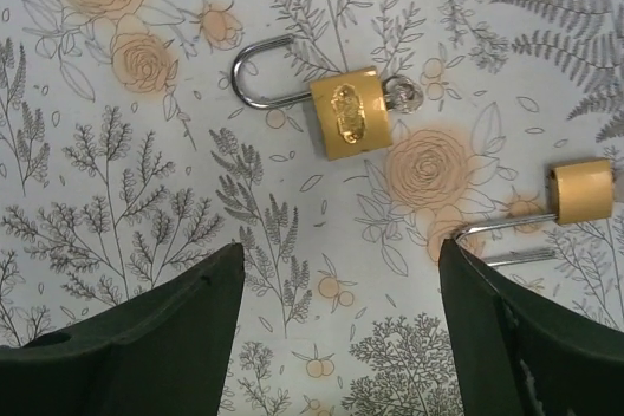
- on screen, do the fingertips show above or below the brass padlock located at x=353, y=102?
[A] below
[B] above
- A
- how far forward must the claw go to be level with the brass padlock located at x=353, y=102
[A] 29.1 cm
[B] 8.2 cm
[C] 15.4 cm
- B
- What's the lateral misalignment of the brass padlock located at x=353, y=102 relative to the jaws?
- 0.5 cm right
